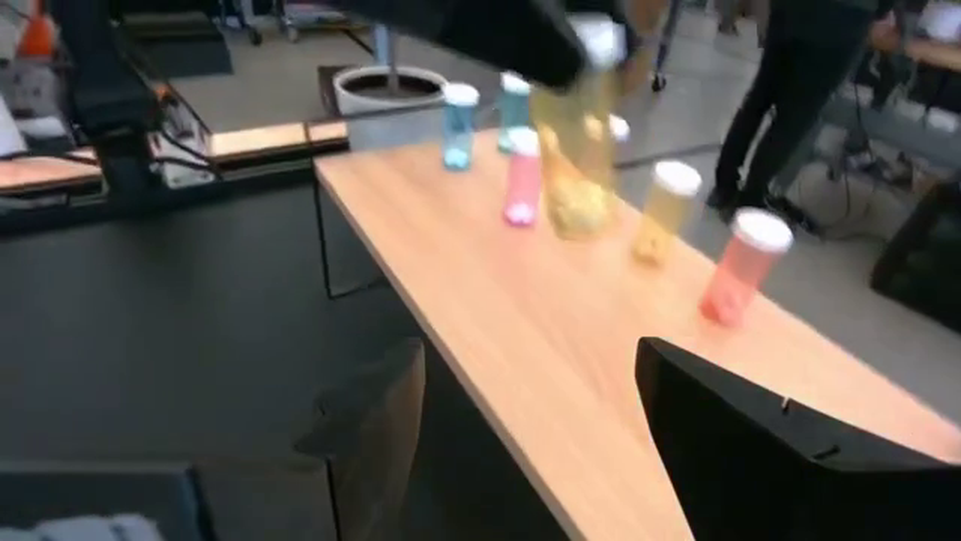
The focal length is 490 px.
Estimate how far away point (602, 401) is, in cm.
23.1
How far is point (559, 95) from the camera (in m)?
0.131
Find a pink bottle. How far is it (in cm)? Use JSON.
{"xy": [742, 263], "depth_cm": 25.7}
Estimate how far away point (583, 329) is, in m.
0.268
